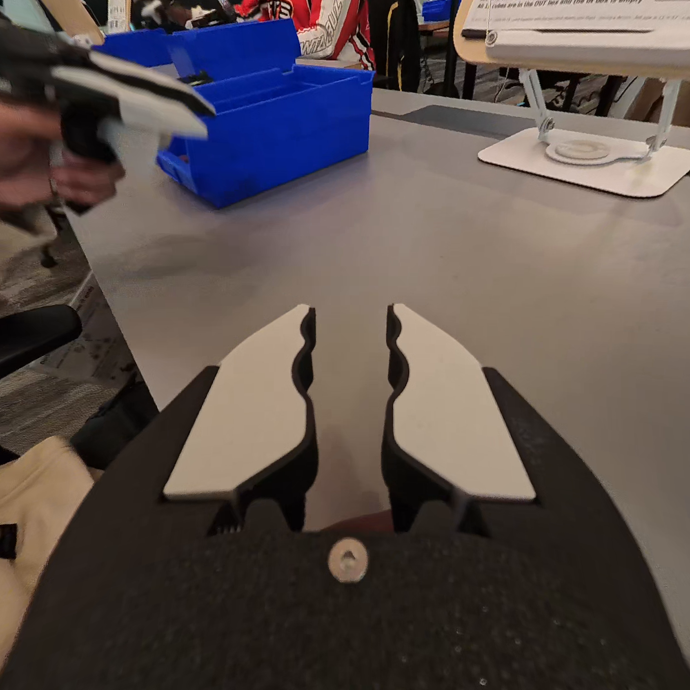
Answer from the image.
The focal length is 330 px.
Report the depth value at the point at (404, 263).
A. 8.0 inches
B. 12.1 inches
B.

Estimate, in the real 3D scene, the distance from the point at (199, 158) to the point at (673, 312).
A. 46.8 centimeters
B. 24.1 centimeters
A.

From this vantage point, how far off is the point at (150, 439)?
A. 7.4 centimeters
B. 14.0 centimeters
A.

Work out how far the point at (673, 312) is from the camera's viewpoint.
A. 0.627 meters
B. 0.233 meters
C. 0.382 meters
B.

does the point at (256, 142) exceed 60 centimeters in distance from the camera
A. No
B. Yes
A.

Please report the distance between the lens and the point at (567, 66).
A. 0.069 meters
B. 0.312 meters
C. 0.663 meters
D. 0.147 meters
B.

